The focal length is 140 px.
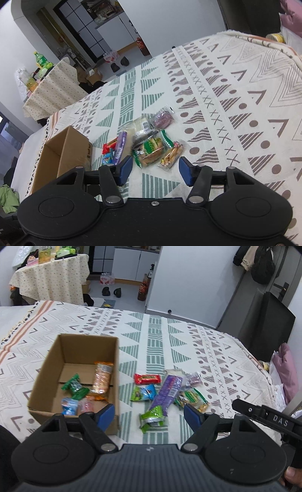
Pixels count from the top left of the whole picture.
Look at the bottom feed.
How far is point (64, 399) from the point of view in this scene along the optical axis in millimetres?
249

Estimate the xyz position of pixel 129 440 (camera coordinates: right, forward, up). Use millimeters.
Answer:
(-42, 262, -142)

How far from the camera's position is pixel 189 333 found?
1.932ft

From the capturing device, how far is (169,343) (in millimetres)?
514

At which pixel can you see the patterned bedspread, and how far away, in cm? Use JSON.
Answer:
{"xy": [189, 341], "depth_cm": 55.2}

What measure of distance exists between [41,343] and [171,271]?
1.382 meters

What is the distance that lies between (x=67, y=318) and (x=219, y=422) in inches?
26.42

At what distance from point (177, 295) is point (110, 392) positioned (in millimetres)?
1465

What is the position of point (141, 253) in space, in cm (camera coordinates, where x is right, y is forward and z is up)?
(-14.0, 185.2, 211.6)

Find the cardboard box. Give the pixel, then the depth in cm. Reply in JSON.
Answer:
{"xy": [75, 376], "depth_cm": 30.0}

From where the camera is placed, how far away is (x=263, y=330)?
546 mm

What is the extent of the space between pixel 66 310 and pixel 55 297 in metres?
0.266

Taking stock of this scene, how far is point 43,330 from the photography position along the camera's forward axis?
44.4cm

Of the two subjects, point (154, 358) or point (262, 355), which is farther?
point (262, 355)

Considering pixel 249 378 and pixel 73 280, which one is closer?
pixel 249 378

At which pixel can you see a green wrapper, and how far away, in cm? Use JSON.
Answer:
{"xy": [74, 387], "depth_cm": 27.7}

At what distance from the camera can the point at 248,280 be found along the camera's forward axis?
0.971 metres

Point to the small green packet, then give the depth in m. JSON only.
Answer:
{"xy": [152, 417], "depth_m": 0.274}

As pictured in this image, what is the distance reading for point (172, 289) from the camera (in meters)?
1.349

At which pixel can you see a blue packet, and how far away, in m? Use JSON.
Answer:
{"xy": [69, 406], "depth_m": 0.245}

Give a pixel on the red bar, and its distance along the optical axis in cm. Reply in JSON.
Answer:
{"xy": [147, 378], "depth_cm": 36.8}

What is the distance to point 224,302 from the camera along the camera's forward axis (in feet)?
4.488

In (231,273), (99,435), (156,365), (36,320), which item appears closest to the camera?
(99,435)
